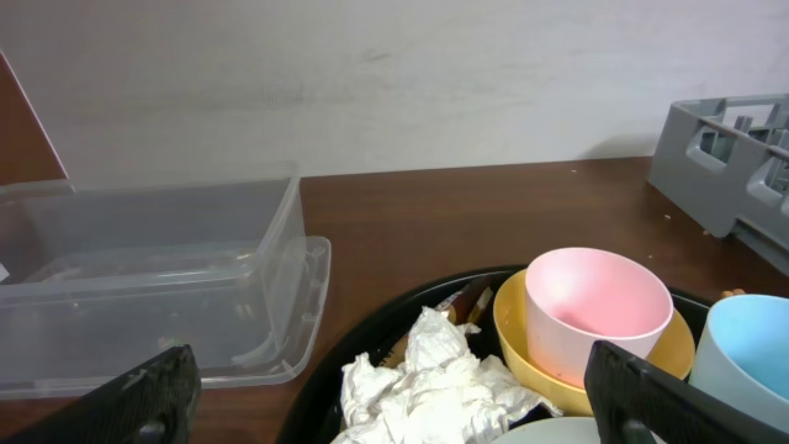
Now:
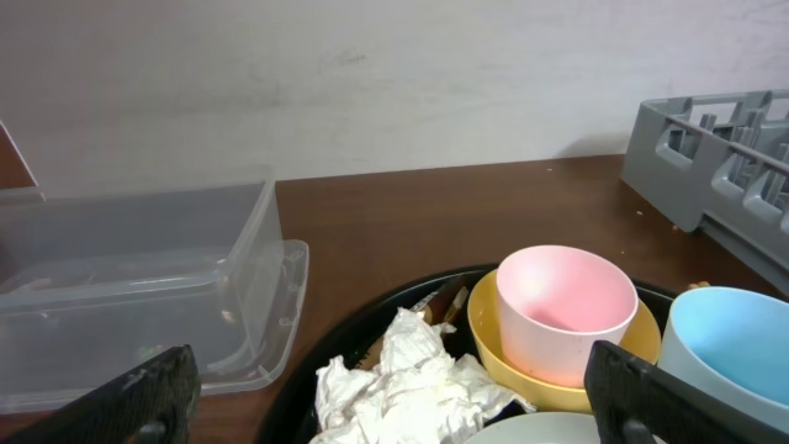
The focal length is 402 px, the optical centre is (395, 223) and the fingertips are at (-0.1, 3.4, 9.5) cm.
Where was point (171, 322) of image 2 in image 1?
[197, 315]
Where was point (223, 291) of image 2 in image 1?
[250, 286]
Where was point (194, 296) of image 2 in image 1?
[220, 290]
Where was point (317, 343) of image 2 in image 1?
[339, 340]
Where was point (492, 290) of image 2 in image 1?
[519, 291]
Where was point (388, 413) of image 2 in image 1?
[413, 412]
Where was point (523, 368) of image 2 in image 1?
[550, 371]
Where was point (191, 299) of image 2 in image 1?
[217, 292]
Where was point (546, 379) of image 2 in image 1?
[574, 383]
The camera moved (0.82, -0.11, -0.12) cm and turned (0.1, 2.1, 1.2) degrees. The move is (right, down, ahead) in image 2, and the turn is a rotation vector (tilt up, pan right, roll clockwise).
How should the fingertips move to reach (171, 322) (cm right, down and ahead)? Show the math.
Same point in image 1: (197, 315)
Lens distortion: small
With the camera's turn undone = (197, 315) rotated by (-0.1, -2.1, -1.2) degrees = (180, 322)
Disparity in x = 180 - 171 = 9 px, too small to triangulate
Estimated depth ≈ 26.6 cm
Right of the camera ≈ -15.0 cm
Down from the camera ≈ 6.6 cm
Offset = (right, down, depth) - fingertips = (-15.0, 6.6, 26.6) - (-0.1, 3.4, 9.5) = (-14.9, 3.2, 17.1) cm
Would the fingertips close on that exact spot? no
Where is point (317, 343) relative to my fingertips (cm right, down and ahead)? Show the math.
Same point in image 1: (339, 340)
Lens distortion: small
With the camera's turn undone = (339, 340) rotated by (-0.1, -2.1, -1.2) degrees = (326, 343)
Disparity in x = 326 - 317 = 9 px, too small to triangulate
Estimated depth ≈ 30.6 cm
Right of the camera = (x - centre x) * depth / focal length = (317 - 395) * 30.6 / 402 = -5.9 cm
Down from the camera = (y - centre y) * depth / focal length = (343 - 223) * 30.6 / 402 = 9.1 cm
Offset = (right, down, depth) - fingertips = (-5.9, 9.1, 30.6) - (-0.1, 3.4, 9.5) = (-5.8, 5.7, 21.1) cm
Would the fingertips close on that exact spot? no
